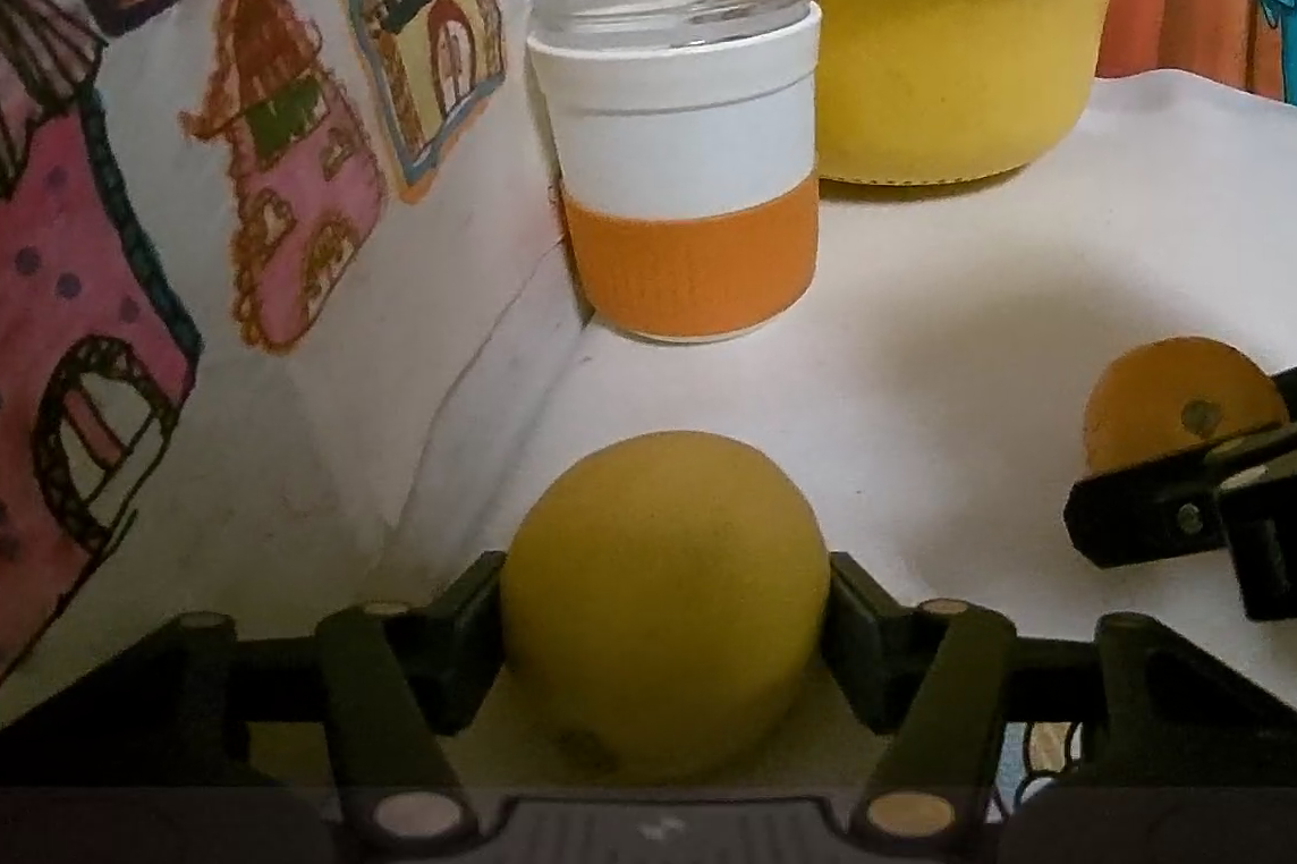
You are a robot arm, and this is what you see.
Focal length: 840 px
Which has fewer pixel columns between it and the image's right edge: the lemon or the orange at (1171, 401)?
the orange
To pass between the orange at (1171, 401) and the lemon without going around either, which side of the orange at (1171, 401) should the fingers skim past, right or left?
left
If this image loads line by line from the bottom up, which of the orange at (1171, 401) or the lemon appears on screen first?
the lemon
